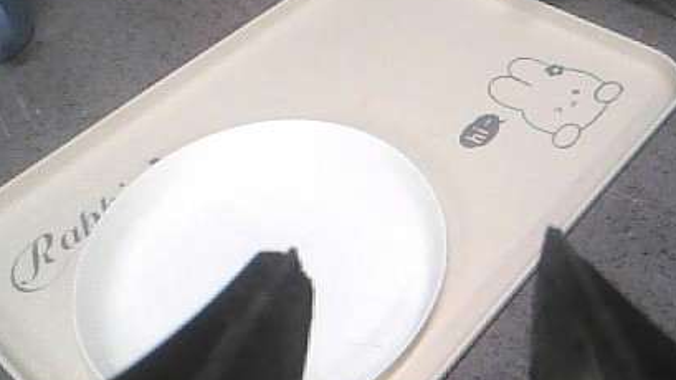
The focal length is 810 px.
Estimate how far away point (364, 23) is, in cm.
56.2
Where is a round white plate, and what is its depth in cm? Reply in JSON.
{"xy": [318, 189], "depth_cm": 45.1}
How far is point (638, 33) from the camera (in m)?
0.540
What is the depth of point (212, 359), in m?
0.086
